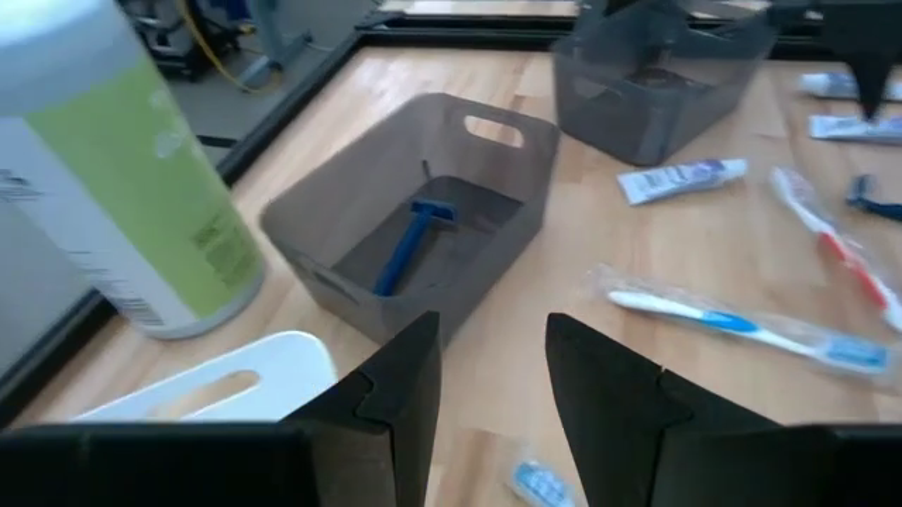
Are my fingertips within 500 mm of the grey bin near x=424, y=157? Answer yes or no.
Yes
